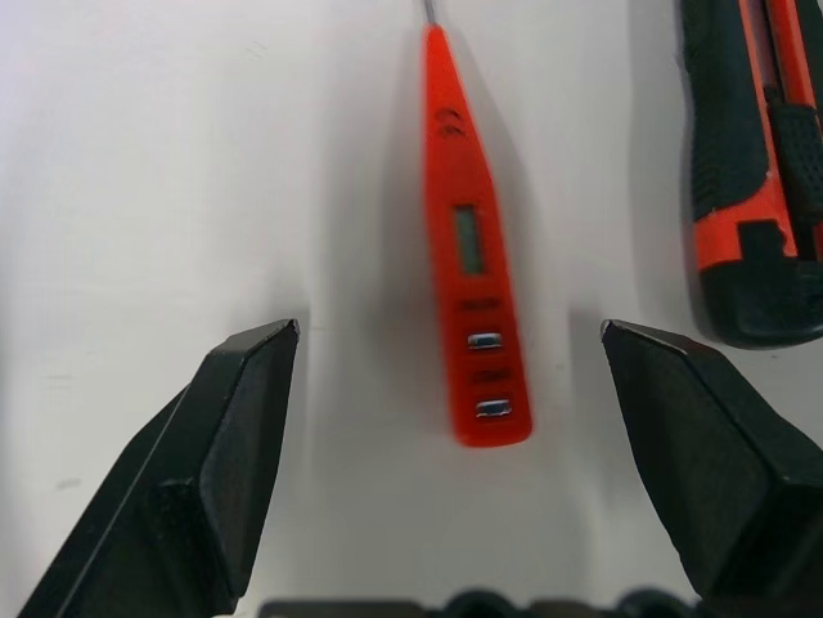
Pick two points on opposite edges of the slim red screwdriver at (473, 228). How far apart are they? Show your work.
Actual size ≈ 1.5 cm
Edge pixels: (428, 236), (501, 224)
Apparent size = sqrt((501 - 428)^2 + (236 - 224)^2) = 74 px
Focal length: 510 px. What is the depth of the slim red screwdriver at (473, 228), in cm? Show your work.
Depth = focal length * actual size / apparent size = 510 * 1.5 / 74 = 10.3 cm
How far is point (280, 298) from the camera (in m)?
0.11
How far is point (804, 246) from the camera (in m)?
0.11
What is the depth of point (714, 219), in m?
0.11
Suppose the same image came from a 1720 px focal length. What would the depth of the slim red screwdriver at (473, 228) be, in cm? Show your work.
Depth = focal length * actual size / apparent size = 1720 * 1.5 / 74 = 34.9 cm
